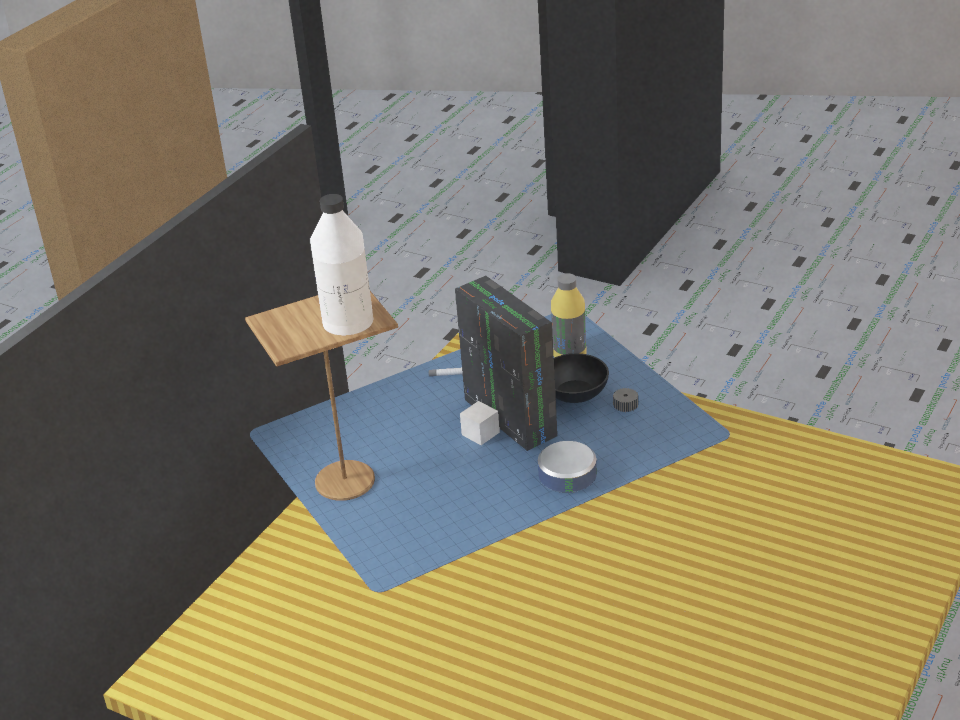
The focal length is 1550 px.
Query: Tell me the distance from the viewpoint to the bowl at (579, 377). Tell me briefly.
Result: Its depth is about 2.45 metres.
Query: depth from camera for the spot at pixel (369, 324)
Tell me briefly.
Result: The depth is 2.10 metres.
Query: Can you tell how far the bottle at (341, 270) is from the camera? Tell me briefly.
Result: It's about 2.03 metres away.
